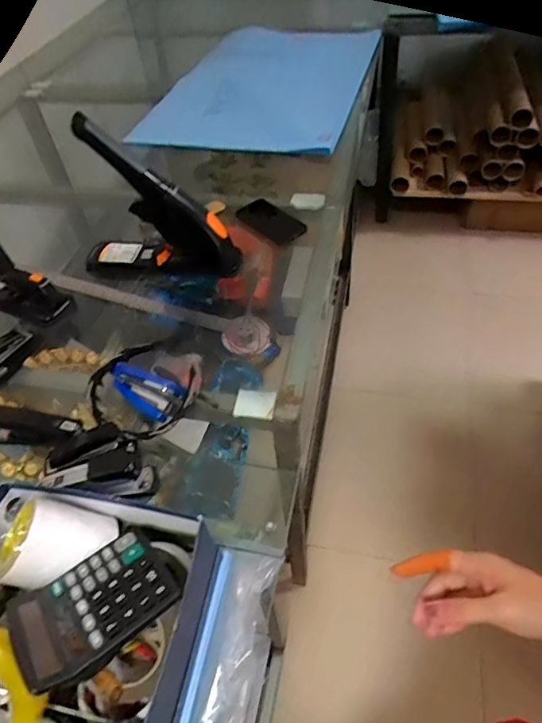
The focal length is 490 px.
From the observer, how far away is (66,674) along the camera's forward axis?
1.382ft

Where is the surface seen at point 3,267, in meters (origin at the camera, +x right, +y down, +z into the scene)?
(-0.501, -0.176, 0.917)

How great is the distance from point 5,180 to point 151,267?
1520 mm

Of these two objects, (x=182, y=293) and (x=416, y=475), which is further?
(x=416, y=475)

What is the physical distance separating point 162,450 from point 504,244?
1.93 meters

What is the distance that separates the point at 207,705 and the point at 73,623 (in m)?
0.20

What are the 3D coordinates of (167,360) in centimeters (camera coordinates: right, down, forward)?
(-41.4, -0.5, 195.2)

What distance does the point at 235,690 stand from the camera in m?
0.57

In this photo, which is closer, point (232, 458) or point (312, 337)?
point (232, 458)

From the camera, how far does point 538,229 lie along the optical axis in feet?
8.01

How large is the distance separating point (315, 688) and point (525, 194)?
220.5 centimetres

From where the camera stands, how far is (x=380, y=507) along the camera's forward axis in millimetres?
2034

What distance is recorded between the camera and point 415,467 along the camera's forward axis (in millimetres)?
1936

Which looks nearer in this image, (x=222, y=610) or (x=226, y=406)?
(x=222, y=610)

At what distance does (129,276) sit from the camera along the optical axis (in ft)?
3.38

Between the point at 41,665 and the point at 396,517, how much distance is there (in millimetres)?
1794

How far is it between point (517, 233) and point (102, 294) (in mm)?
2283

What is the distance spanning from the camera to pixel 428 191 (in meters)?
2.64

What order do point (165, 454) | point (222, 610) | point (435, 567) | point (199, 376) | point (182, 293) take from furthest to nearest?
point (199, 376)
point (165, 454)
point (182, 293)
point (222, 610)
point (435, 567)

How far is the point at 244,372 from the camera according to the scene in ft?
6.26

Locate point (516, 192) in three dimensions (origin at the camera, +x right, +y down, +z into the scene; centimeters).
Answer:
(114.4, -78.8, 228.3)

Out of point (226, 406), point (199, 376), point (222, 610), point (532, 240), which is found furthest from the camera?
point (532, 240)

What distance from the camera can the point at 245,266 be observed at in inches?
82.12
